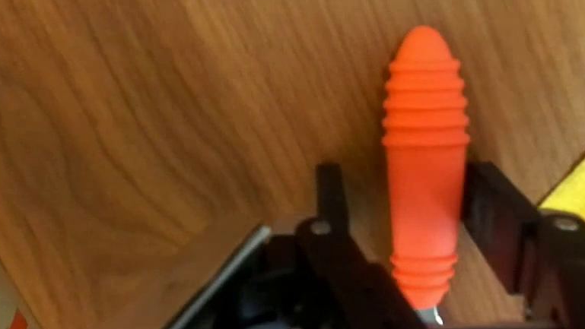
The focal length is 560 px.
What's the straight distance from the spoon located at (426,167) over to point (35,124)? About 0.119 m.
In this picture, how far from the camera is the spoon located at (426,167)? About 0.156 m.
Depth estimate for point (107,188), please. About 0.179 m.
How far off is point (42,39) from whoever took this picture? About 0.167 m.
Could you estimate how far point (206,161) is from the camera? About 0.174 m.
